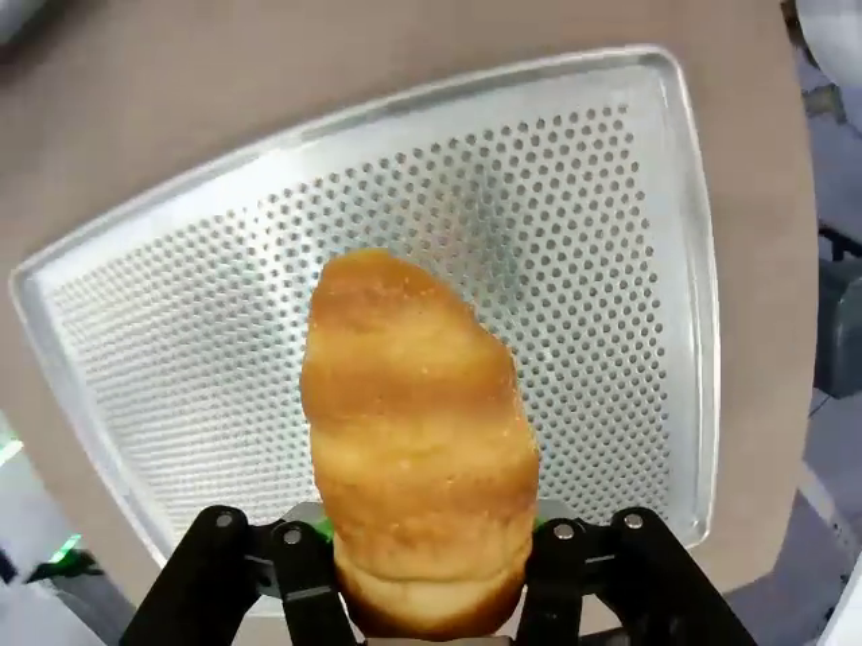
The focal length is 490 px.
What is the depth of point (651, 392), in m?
0.252
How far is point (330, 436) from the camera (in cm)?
9.0
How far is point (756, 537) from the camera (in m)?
0.297
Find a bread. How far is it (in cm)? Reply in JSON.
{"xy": [426, 458], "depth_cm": 8.6}
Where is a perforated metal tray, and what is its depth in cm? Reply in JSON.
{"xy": [540, 182], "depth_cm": 21.5}
